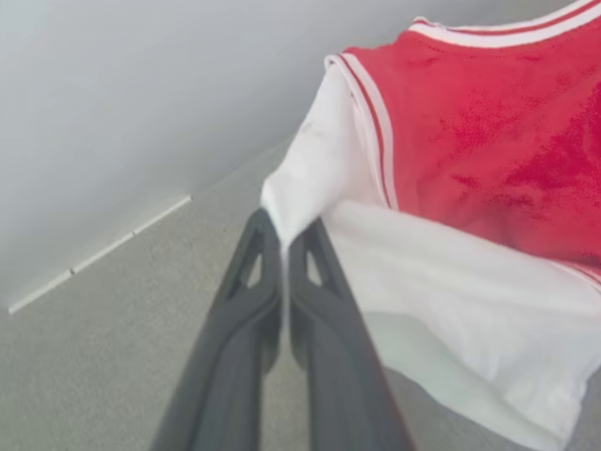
Operator: Tell me if the spot at pixel (29, 331) is farther away than the spot at pixel (165, 109).
Robot: No.
Operator: Estimate the distance from the camera to the spot at pixel (43, 323). Answer in cm.
Robot: 39.3
Operator: Which one is deeper in the image, the spot at pixel (265, 92) or the spot at pixel (11, 145)?
Robot: spot at pixel (265, 92)
Operator: how far the spot at pixel (29, 331) from the spot at pixel (265, 92)
Answer in cm.
Robot: 34.1
Operator: Depth estimate for the spot at pixel (124, 279), please. Answer in cm.
Robot: 40.7
Operator: Is the spot at pixel (229, 207) at less than 30 cm from the camera?
Robot: No.
Operator: How distant is the spot at pixel (229, 207) from the spot at pixel (11, 145)? Answer in cm.
Robot: 22.4
